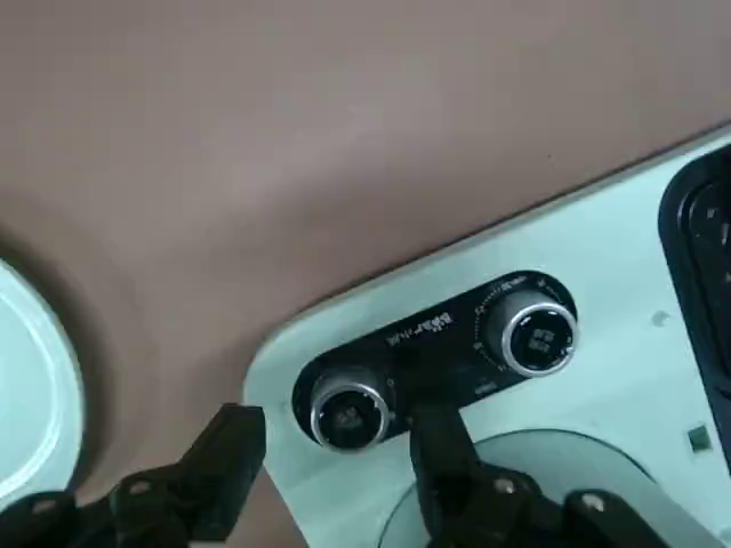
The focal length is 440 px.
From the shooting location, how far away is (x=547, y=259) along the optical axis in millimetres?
182

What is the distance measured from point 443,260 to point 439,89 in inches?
4.08

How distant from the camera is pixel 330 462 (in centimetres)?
19.4

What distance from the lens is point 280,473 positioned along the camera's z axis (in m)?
0.19

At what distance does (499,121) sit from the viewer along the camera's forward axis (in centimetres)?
23.3

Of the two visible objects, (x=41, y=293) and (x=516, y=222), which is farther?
(x=41, y=293)

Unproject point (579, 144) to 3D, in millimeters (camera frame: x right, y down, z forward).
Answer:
(113, -72, 236)

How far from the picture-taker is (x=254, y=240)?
23.7 cm

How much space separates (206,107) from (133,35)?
0.05 meters

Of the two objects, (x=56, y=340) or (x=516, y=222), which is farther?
(x=56, y=340)

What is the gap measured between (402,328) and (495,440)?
0.07m

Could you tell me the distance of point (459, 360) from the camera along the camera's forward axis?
0.19 metres

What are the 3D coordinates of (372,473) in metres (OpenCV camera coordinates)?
(0.002, 0.087, 0.196)

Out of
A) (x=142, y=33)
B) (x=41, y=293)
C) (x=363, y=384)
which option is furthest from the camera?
(x=41, y=293)

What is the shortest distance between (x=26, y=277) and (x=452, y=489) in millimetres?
247

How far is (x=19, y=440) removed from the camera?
0.24 m

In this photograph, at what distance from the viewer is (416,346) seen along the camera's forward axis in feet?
0.61
